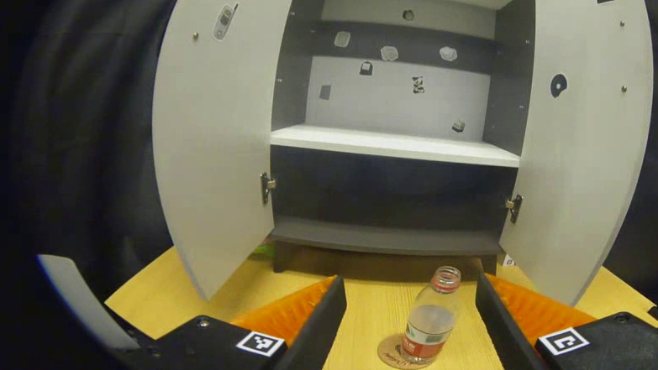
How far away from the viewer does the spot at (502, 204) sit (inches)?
The depth is 16.7 inches.

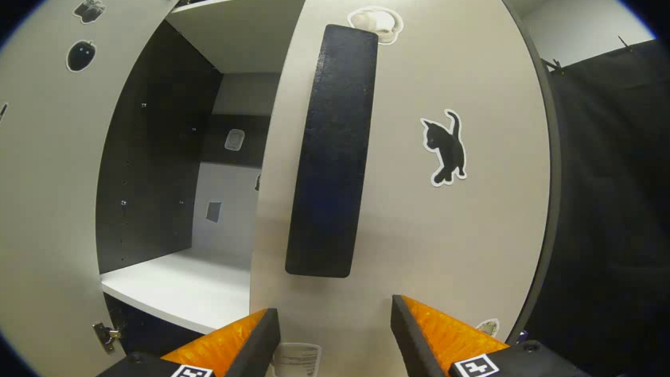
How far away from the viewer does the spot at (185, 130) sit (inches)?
The depth is 15.7 inches.

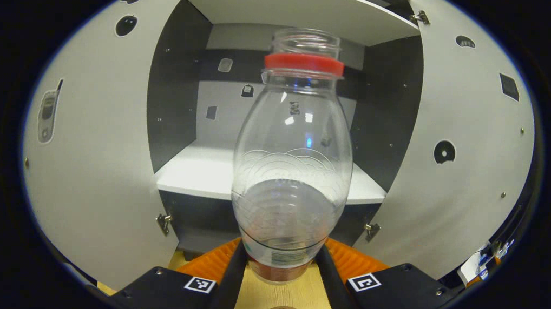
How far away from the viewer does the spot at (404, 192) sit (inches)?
The depth is 9.6 inches.

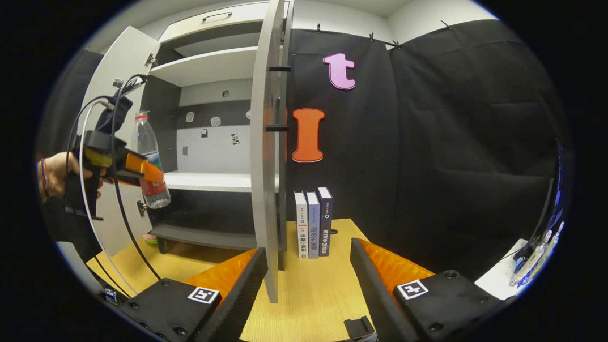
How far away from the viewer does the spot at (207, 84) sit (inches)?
The depth is 25.7 inches.

